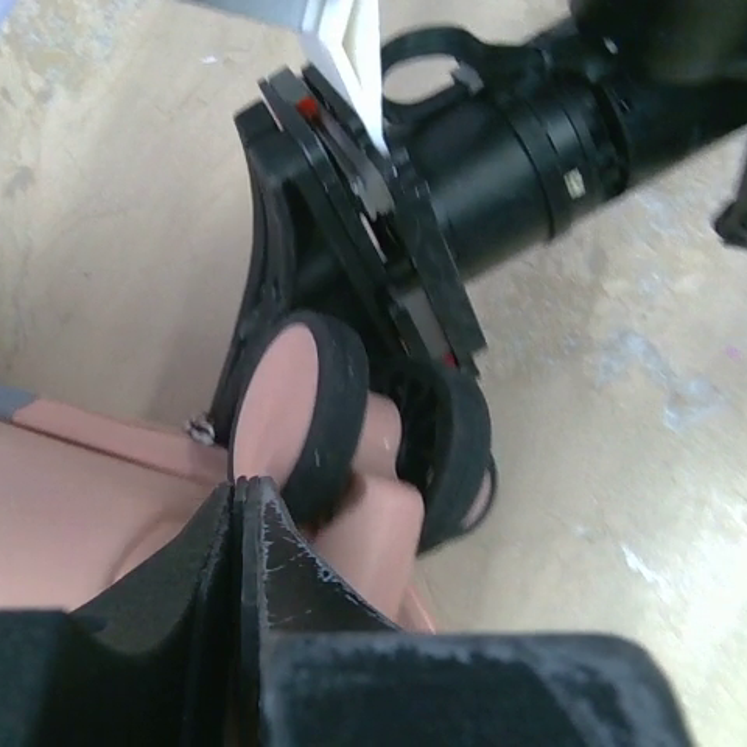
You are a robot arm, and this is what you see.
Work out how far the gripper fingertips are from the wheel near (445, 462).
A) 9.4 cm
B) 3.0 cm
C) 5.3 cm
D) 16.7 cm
C
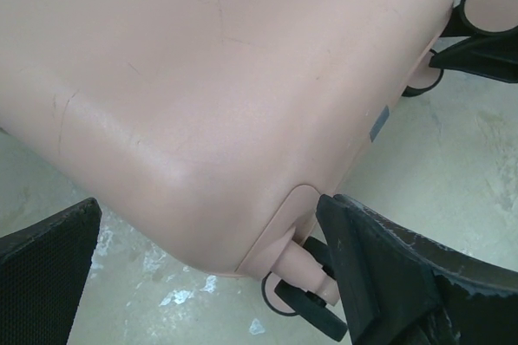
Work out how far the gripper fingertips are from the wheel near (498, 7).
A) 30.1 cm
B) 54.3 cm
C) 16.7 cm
A
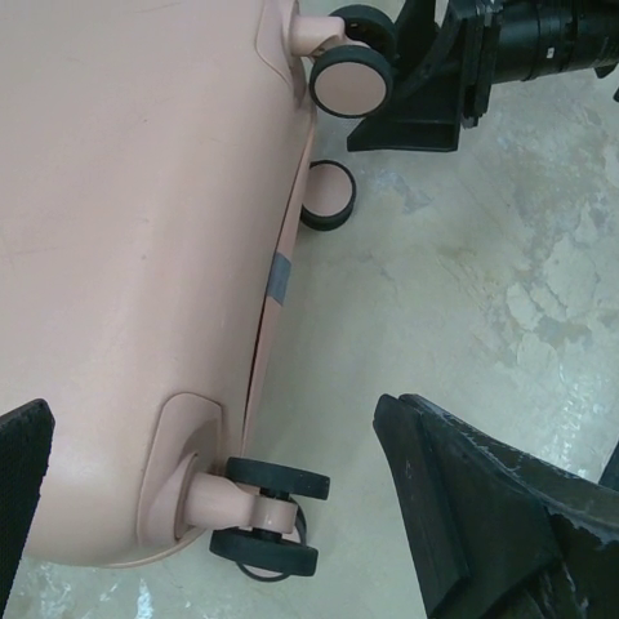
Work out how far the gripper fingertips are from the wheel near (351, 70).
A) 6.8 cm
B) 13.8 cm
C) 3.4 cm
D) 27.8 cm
D
